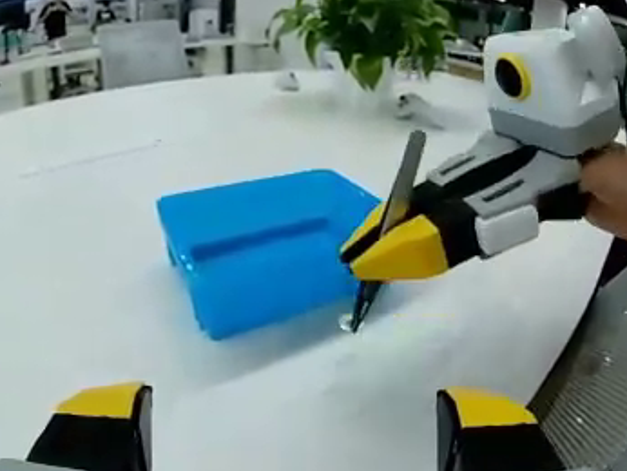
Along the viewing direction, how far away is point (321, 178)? I'd estimate 35.5 centimetres.
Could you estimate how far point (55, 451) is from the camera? Its depth is about 6.2 centimetres.
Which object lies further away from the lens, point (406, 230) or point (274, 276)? That would be point (274, 276).
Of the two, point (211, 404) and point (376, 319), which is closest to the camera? Point (211, 404) is closer to the camera.
